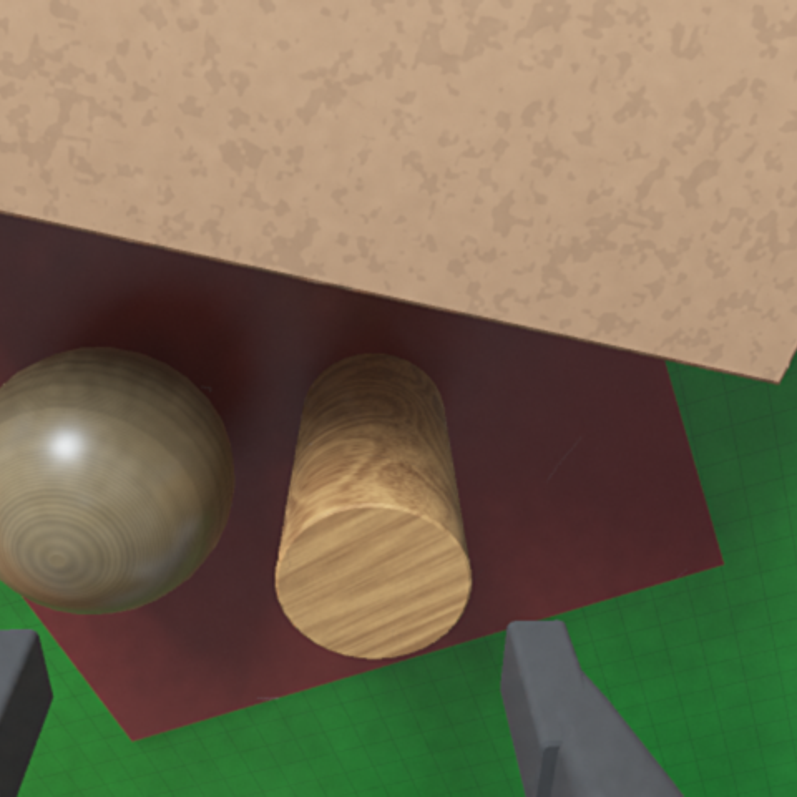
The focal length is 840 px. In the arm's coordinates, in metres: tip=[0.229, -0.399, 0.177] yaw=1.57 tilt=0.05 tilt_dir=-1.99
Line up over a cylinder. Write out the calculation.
Cylinder: pixel (372, 513)
Going straight down, the gripper lands at: (316, 374)
Offset right in the image ≈ 0.016 m
Offset up in the image ≈ 0.005 m (as if seen from straight overhead; perspective puts the point's pixel below the landing spot)
Image right, in the arm's axes = (cos(yaw), sin(yaw)) = (cos(1.57), sin(1.57)) = (0.001, 1.000)
Image up, in the arm's axes = (-sin(yaw), cos(yaw)) = (-1.000, 0.001)
Move = offset right · image right + offset up · image up = 0.016 · (0.001, 1.000) + 0.005 · (-1.000, 0.001) = (-0.005, 0.016) m
New position = tip + move = (0.229, -0.399) + (-0.005, 0.016) = (0.224, -0.383) m
Distance to move = √((-0.005)² + 0.016²) = 0.017 m
Lined up already (within 0.02 m)? 0.017 < 0.02, so yes
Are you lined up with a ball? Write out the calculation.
Ball: pixel (97, 480)
Going straight down, the gripper lands at: (316, 374)
Offset right in the image ≈ -0.043 m
Offset up in the image ≈ 0.003 m
Image right, in the arm's axes = (cos(yaw), sin(yaw)) = (cos(1.57), sin(1.57)) = (0.001, 1.000)
Image up, in the arm's axes = (-sin(yaw), cos(yaw)) = (-1.000, 0.001)
Move = offset right · image right + offset up · image up = -0.043 · (0.001, 1.000) + 0.003 · (-1.000, 0.001) = (-0.003, -0.043) m
New position = tip + move = (0.229, -0.399) + (-0.003, -0.043) = (0.226, -0.442) m
Distance to move = √((-0.003)² + (-0.043)²) = 0.043 m
Lined up (within 0.02 m)? 0.043 ≥ 0.02, so no
